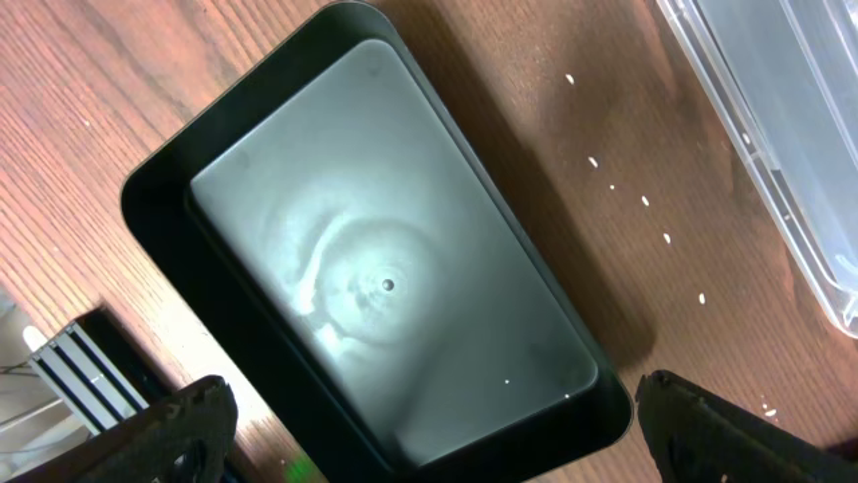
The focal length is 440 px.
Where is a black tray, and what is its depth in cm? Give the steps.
Location: (484, 396)
Endpoints: (243, 370), (503, 202)
Size in the image = sqrt((503 - 243)^2 + (370 - 202)^2) = 310 px
Physical size: about 18.6 cm
Depth = focal length * physical size / size in the image = 440 * 18.6 / 310 = 26.4 cm
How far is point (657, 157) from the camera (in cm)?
23.8
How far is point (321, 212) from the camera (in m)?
0.269
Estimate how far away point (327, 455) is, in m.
0.282
